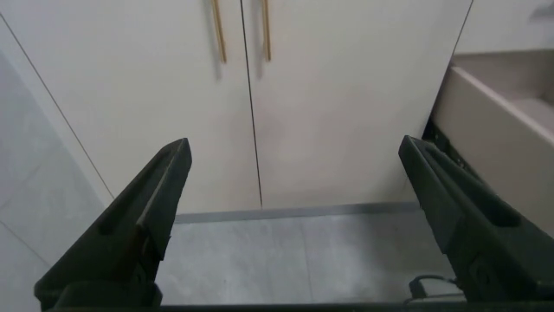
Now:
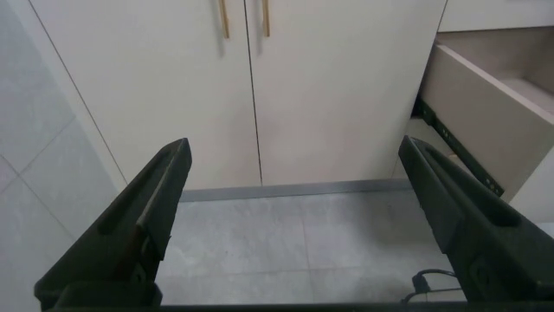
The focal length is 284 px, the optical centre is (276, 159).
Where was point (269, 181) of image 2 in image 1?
[269, 203]
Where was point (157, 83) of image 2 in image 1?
[149, 108]
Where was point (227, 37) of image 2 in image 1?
[224, 61]
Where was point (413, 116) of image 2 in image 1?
[422, 139]
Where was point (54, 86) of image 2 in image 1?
[36, 112]
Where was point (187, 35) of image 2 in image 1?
[180, 58]
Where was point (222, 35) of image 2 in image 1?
[218, 58]
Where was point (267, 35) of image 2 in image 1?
[268, 60]
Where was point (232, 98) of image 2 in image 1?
[230, 122]
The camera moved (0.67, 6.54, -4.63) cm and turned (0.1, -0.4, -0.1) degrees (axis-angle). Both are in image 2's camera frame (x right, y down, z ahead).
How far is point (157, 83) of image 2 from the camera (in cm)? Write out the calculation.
In image 1: (149, 108)
Lens distortion: small
Corrected for the turn = (149, 108) rotated by (-0.1, 0.4, 0.1) degrees = (151, 108)
Parallax in y = 108 - 83 = 25 px
Pixels from centre = 108 - 159 = -51 px
Depth = (focal length * move down - pixels from centre * move ahead) / parallax = (284 * 6.54 - (-51) * (-4.63)) / 25 = (1857.36 - 236.13) / 25 = 1621.23 / 25 = 64.8 cm
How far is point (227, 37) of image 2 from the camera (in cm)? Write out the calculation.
In image 1: (224, 61)
Lens distortion: small
Corrected for the turn = (224, 61) rotated by (-0.1, 0.4, 0.1) degrees = (226, 62)
Parallax in y = 62 - 37 = 25 px
Pixels from centre = 62 - 159 = -97 px
Depth = (focal length * move down - pixels from centre * move ahead) / parallax = (284 * 6.54 - (-97) * (-4.63)) / 25 = (1857.36 - 449.11) / 25 = 1408.25 / 25 = 56.3 cm
